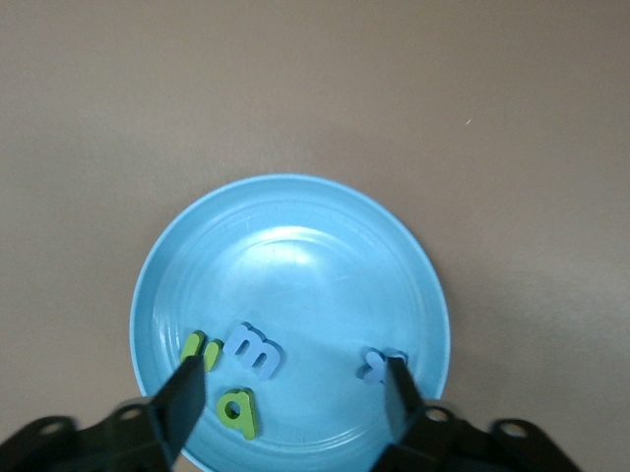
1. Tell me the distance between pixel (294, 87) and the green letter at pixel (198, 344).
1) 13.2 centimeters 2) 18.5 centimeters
2) 18.5 centimeters
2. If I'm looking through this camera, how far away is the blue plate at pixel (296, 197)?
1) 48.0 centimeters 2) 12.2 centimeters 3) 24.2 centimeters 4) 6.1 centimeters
3) 24.2 centimeters
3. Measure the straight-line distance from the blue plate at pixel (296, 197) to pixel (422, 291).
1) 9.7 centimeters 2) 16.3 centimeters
1) 9.7 centimeters
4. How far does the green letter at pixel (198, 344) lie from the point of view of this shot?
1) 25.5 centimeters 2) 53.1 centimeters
1) 25.5 centimeters
